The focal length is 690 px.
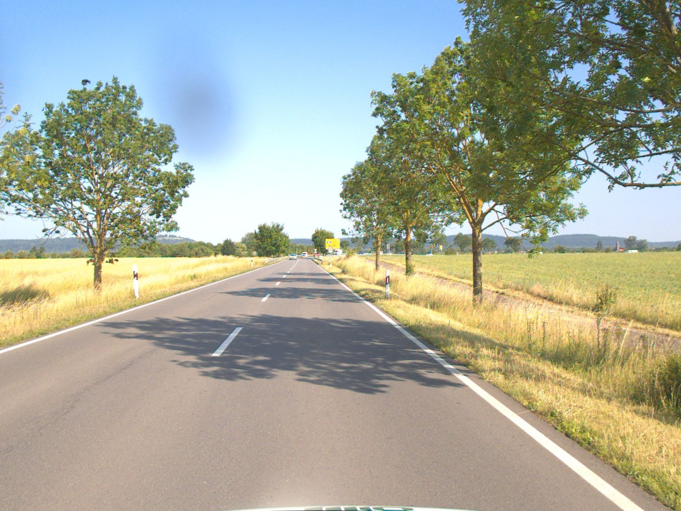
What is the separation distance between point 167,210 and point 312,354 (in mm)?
21098

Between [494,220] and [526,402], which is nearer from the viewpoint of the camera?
[526,402]

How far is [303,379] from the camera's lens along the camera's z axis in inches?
333

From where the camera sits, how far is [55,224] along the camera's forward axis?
24728 millimetres

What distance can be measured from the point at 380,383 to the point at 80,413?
347 cm

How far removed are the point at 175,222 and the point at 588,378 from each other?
20037 millimetres

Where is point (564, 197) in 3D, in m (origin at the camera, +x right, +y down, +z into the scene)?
(6.78, -1.67, 20.97)

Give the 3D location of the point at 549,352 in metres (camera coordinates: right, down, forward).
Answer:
(3.84, 1.70, 12.79)

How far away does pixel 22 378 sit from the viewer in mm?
8386

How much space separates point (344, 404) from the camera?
7058mm

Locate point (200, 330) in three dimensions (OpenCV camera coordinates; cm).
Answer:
(-283, 143, 1380)

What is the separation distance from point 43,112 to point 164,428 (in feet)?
77.8

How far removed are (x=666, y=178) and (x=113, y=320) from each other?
1199cm

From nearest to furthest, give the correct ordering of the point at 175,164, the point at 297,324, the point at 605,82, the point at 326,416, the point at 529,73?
the point at 326,416, the point at 529,73, the point at 605,82, the point at 297,324, the point at 175,164

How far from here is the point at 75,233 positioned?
2477 centimetres

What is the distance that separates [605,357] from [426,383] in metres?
4.38

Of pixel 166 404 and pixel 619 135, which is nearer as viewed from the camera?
pixel 166 404

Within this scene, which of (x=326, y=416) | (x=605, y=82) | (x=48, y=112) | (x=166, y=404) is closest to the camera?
(x=326, y=416)

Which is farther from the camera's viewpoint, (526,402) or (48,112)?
(48,112)

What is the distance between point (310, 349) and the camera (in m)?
11.1

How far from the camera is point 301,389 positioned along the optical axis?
309 inches

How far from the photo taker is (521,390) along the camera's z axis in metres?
7.80

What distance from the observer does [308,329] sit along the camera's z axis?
555 inches
